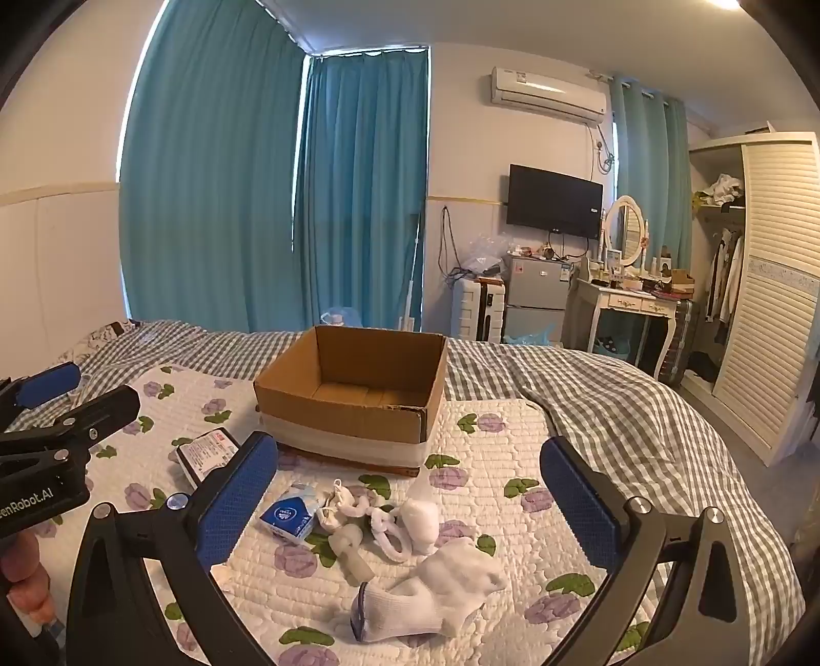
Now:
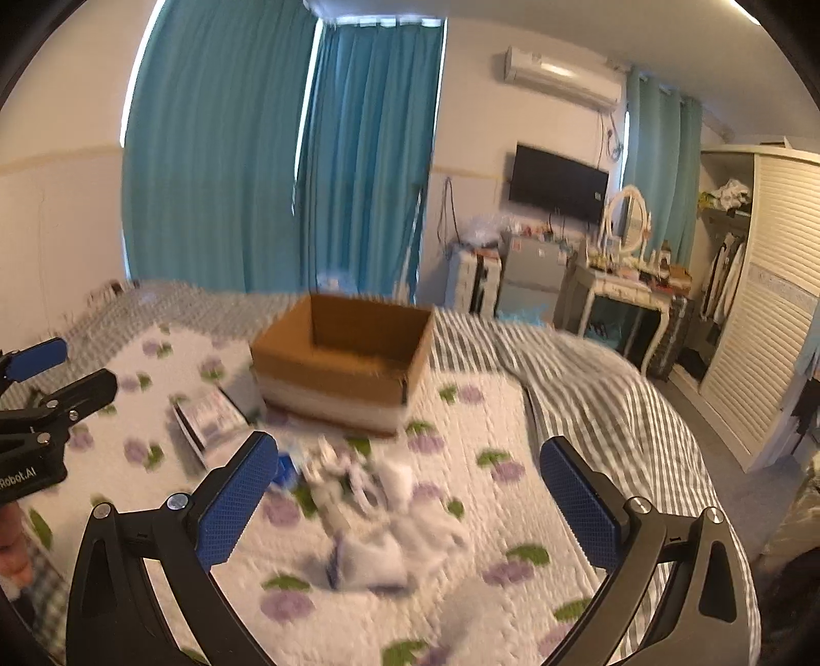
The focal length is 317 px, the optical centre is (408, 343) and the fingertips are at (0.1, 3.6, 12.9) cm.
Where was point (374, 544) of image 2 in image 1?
[402, 591]
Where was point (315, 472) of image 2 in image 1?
[331, 516]
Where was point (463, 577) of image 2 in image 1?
[500, 616]
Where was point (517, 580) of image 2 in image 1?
[563, 614]
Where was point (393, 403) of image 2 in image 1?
[411, 437]
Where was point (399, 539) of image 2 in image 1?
[429, 583]
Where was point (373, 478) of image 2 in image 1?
[395, 519]
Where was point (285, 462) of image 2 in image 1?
[297, 506]
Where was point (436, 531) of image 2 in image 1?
[469, 571]
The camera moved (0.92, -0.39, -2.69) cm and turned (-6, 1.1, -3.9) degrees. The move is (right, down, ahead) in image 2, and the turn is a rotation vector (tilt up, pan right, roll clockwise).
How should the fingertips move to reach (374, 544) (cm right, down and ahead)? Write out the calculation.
Same point in image 1: (402, 591)
Lens distortion: too large to triangulate
Depth by eye ≈ 24.0 cm
Right of the camera ≈ -3.0 cm
Down from the camera ≈ 17.9 cm
From the fingertips = (right, down, depth) − fingertips = (-3.0, 17.9, 24.0) − (0.1, 3.6, 12.9) = (-3.1, 14.3, 11.1) cm
Between the fingers? no
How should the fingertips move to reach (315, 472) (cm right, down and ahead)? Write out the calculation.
Same point in image 1: (331, 516)
Lens distortion: too large to triangulate
Depth by eye ≈ 32.5 cm
Right of the camera ≈ -10.4 cm
Down from the camera ≈ 14.5 cm
From the fingertips = (right, down, depth) − fingertips = (-10.4, 14.5, 32.5) − (0.1, 3.6, 12.9) = (-10.5, 10.9, 19.6) cm
Between the fingers? no
